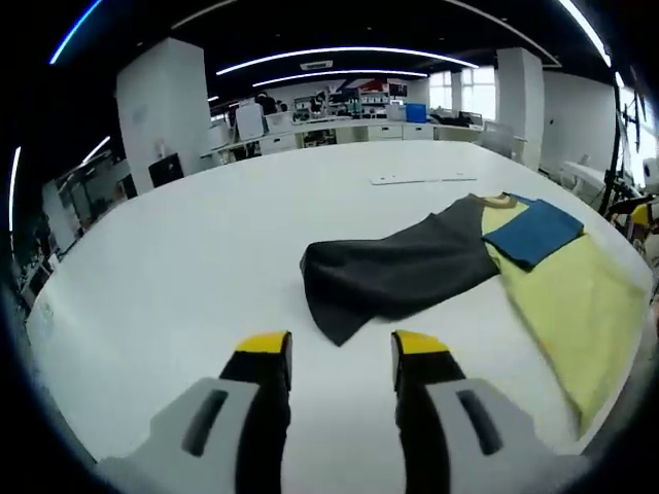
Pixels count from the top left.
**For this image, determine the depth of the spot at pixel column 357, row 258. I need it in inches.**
Approx. 9.6 inches.

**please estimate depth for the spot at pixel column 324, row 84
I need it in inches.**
Approx. 211.4 inches.

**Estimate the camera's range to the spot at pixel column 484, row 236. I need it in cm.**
Approx. 26.2 centimetres.

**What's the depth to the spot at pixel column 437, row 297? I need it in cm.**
Approx. 19.8 centimetres.

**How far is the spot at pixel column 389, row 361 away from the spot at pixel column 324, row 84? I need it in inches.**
Approx. 281.8 inches.

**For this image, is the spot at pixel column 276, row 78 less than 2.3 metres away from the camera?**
No.

